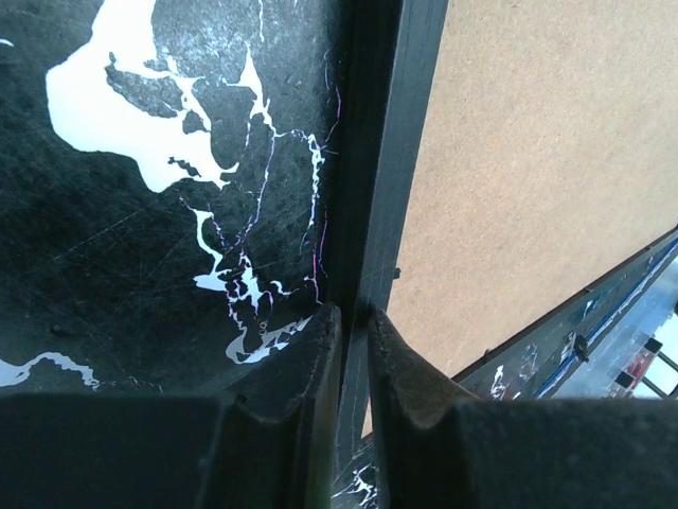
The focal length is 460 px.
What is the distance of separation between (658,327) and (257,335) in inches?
40.10

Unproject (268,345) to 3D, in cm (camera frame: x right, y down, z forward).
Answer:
(-2.2, 2.9, 14.6)

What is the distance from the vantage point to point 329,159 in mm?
124

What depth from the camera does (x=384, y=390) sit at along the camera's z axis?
0.080 m

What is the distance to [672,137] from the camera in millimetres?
283

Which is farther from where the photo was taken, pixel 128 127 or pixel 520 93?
pixel 520 93

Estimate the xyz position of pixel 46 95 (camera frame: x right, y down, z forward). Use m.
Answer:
(-0.049, -0.026, 0.078)

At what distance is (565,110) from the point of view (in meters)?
0.175

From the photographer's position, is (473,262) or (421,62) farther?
(473,262)

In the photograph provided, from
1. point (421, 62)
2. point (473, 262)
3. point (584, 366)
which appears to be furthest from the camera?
point (584, 366)

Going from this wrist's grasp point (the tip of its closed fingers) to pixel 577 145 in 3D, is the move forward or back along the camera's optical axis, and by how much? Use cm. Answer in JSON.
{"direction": "forward", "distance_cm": 5.0}

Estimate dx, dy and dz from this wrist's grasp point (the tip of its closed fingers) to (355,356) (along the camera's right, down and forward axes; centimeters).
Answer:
(0.1, 1.6, 0.9)

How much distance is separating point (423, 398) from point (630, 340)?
797 mm

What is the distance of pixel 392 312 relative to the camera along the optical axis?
0.167 meters

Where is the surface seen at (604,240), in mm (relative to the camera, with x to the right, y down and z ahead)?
(179, -10, 298)

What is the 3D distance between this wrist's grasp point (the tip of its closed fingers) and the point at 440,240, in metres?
0.043

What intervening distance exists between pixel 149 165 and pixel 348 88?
0.051m

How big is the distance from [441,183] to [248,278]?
0.223 ft

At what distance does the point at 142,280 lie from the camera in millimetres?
106

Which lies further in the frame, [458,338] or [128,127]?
[458,338]

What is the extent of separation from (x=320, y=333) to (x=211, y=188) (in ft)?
0.143

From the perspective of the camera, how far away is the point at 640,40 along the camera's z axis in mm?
188

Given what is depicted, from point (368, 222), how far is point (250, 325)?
4.6 centimetres

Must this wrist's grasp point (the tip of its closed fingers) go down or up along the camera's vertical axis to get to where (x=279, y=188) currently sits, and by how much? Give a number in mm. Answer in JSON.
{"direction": "up", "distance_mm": 36}

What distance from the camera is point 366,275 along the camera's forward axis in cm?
13.9

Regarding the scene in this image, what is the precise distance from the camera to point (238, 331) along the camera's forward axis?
135mm

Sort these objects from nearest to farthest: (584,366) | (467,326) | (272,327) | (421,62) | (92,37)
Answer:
(92,37), (421,62), (272,327), (467,326), (584,366)
